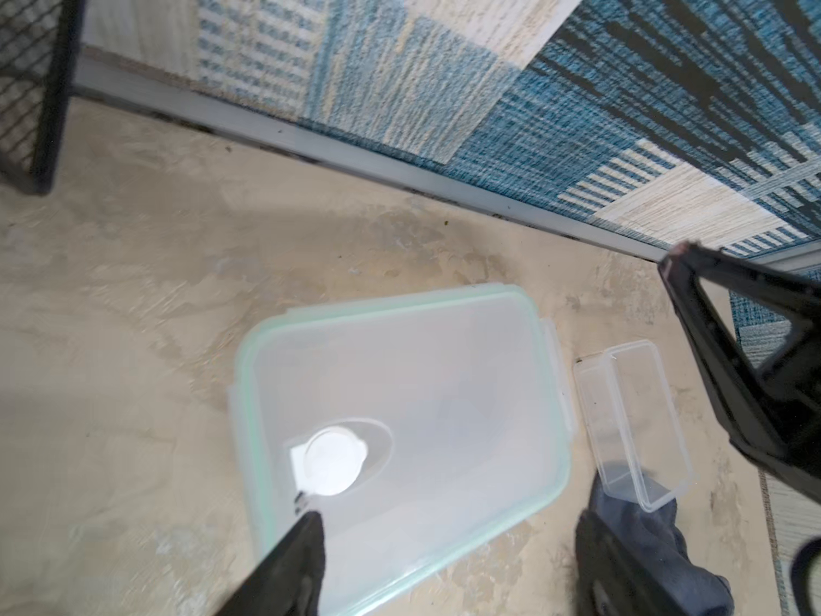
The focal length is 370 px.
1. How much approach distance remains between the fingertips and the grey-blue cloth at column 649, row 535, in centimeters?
15.5 centimetres
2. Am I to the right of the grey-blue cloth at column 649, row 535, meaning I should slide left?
No
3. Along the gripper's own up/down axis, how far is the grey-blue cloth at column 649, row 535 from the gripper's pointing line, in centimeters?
Down by 23.4 centimetres
